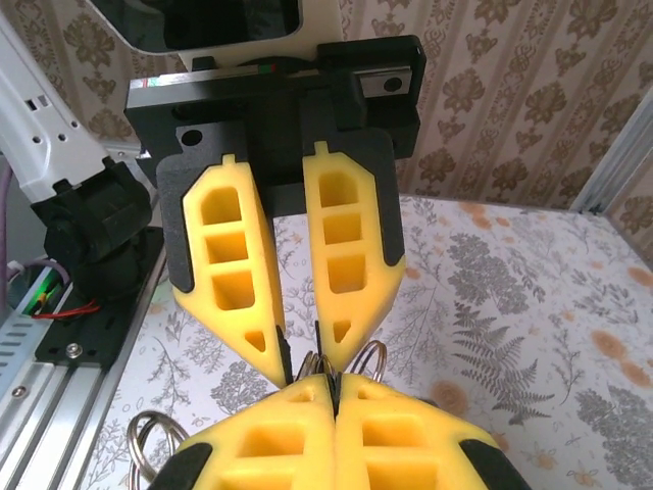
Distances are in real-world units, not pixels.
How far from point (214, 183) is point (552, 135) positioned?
73.4cm

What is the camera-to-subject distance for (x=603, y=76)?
2.034ft

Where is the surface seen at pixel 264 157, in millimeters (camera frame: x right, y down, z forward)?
(-23, -31, 140)

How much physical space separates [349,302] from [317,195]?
0.101 ft

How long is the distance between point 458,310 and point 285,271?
221 millimetres

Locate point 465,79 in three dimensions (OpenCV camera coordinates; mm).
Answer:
(213, -259, 620)

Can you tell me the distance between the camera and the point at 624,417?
414 mm

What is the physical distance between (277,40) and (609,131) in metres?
0.769

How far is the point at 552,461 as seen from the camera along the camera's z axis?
369 millimetres

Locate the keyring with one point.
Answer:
(368, 356)

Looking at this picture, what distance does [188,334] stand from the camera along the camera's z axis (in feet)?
1.370

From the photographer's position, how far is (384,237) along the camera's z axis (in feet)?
0.362

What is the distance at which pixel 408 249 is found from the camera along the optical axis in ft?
1.856

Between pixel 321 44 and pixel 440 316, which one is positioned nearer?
pixel 321 44

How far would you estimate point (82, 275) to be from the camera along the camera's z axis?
385 mm

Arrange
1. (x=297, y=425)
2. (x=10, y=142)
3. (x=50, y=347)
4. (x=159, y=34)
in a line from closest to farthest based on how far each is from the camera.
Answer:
(x=297, y=425) → (x=159, y=34) → (x=10, y=142) → (x=50, y=347)

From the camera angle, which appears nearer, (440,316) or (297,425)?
(297,425)

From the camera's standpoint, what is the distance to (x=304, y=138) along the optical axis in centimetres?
11.5
